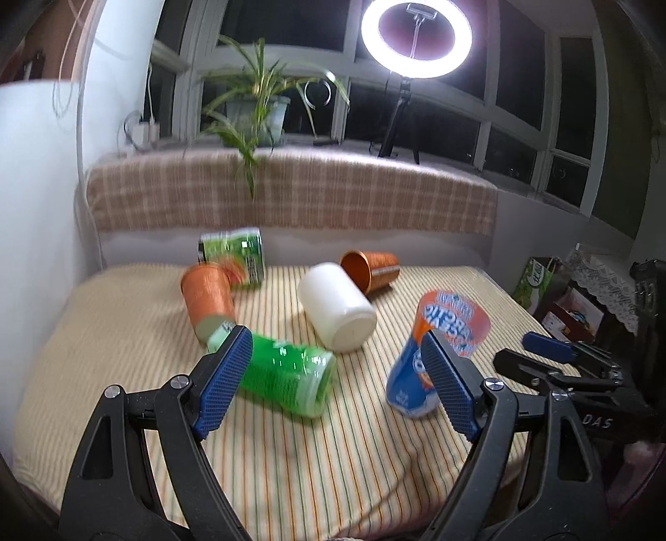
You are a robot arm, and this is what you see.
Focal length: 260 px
Tell me the distance from the viewpoint to the green carton near (234, 255). Give it in mm. Digits only. 339
I want to know how far the point at (282, 181) is from the green carton near (234, 255). Give it in mm. Digits only. 159
the point at (291, 219) vs the white cup near (337, 309), which is further away point at (291, 219)
Which has more distance from the camera: the point at (149, 345) or the point at (282, 181)? point at (282, 181)
Where along the depth axis is the point at (179, 368), counting from the camera, in mm? Digits only. 230
From where the camera sits, does the point at (252, 287) lie nearer than the point at (172, 85)? yes
Measure the straight-line distance from the point at (179, 368) to the white cup near (337, 309). Give it in mm. Digits only. 191
